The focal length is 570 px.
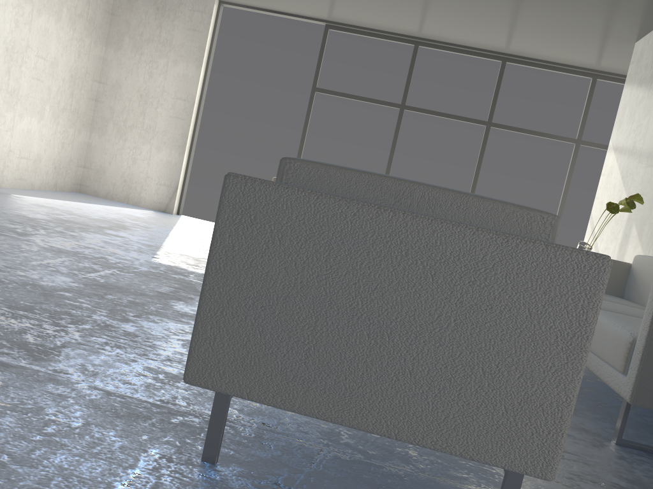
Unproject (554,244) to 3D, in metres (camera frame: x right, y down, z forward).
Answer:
(0.42, 0.00, 1.04)

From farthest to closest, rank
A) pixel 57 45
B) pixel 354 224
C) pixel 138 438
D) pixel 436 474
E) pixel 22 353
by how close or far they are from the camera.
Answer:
pixel 57 45 > pixel 22 353 > pixel 436 474 > pixel 138 438 > pixel 354 224

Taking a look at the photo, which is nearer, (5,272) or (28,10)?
(5,272)

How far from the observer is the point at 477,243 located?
105 centimetres

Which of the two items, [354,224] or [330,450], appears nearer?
[354,224]

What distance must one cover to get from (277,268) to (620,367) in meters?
1.38

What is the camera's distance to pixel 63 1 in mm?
5666

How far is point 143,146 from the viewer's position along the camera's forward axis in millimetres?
6540

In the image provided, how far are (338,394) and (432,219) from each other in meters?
0.38

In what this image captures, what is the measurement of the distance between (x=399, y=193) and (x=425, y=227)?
11cm

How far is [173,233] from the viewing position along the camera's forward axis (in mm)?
4817

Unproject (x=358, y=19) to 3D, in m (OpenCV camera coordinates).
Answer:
(0.34, -2.40, 6.03)

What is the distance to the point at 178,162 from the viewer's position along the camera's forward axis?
21.3 feet

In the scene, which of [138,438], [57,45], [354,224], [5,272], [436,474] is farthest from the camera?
[57,45]

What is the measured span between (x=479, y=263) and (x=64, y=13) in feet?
19.7

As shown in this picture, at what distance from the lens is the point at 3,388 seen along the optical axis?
130cm

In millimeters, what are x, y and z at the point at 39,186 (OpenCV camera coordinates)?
(-3021, -615, 5961)

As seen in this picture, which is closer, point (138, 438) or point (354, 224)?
point (354, 224)

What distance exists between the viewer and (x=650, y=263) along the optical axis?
3193 mm

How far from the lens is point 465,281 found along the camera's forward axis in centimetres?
106

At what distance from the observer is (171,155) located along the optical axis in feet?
21.3

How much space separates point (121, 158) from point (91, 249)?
366cm

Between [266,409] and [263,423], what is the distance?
10 centimetres
